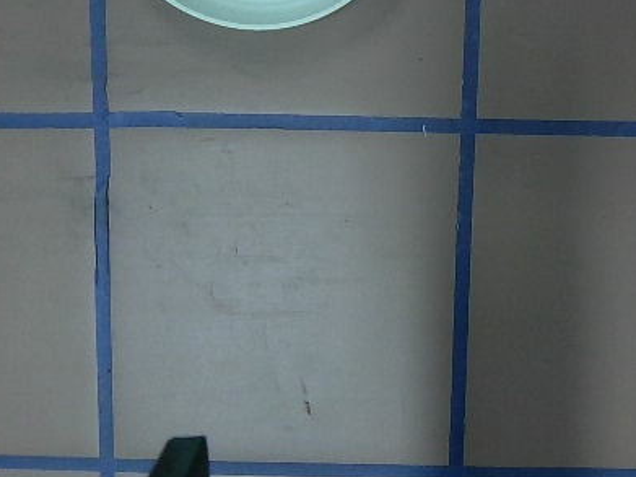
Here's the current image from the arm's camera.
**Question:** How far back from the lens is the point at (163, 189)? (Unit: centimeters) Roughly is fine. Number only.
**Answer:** 51

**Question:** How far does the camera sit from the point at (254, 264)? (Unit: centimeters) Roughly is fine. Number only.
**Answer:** 51

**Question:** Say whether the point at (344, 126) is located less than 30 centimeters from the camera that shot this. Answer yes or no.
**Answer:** No

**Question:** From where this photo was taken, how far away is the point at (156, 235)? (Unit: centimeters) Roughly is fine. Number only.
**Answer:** 52

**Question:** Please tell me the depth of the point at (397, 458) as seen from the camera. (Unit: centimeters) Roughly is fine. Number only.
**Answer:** 53

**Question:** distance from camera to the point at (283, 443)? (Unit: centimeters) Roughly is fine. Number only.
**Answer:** 54

